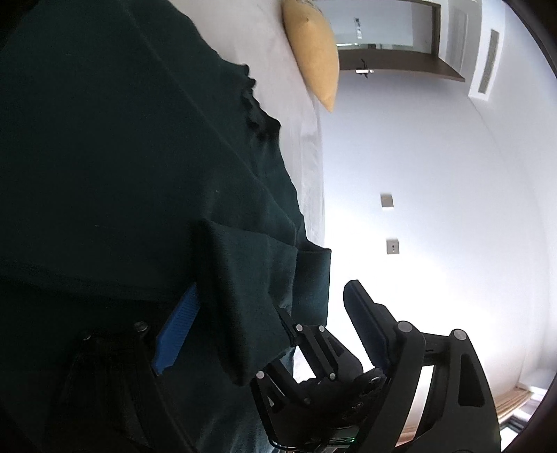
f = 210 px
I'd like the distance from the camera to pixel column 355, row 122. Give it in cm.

Approx. 177.9 cm.

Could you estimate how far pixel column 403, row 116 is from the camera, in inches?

Approx. 65.2 in.

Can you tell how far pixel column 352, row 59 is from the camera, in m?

Approx. 1.871 m.

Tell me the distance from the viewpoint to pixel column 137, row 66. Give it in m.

Approx. 0.075 m.

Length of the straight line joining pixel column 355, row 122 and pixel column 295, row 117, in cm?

Approx. 173.3 cm.

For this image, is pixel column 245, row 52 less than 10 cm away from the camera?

No.

